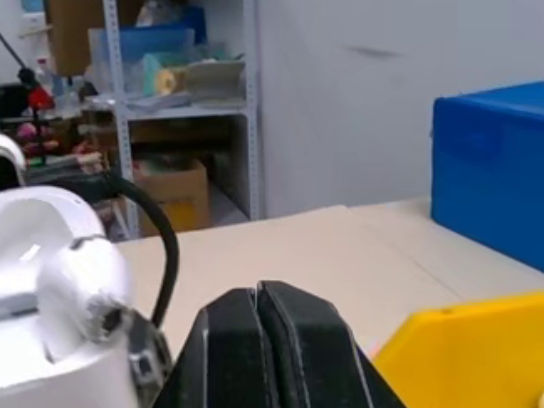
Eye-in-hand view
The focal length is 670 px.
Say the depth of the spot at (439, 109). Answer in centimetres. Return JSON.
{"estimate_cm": 72.7}
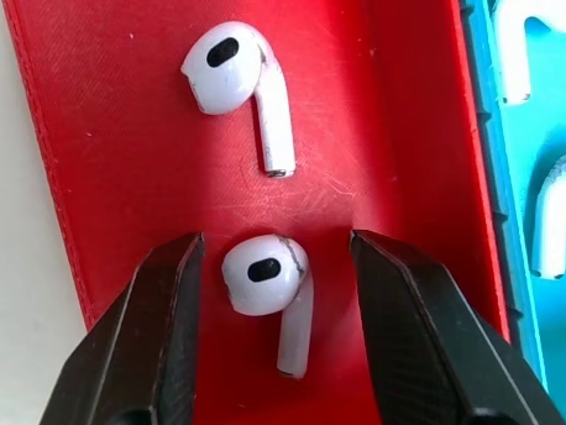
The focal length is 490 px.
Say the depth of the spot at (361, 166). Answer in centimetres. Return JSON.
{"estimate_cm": 10.8}
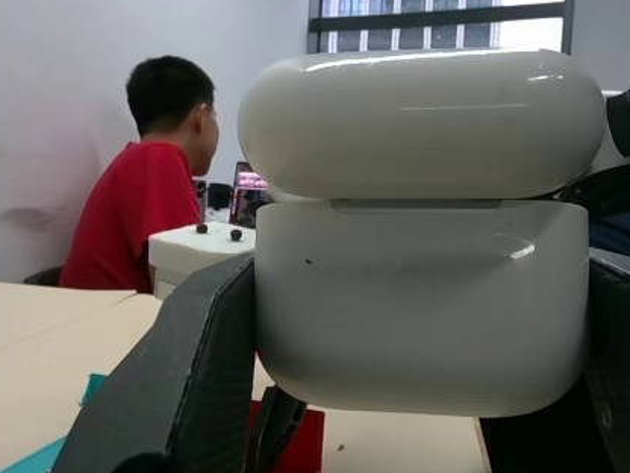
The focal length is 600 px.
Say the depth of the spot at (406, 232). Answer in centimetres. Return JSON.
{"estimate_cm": 8.5}
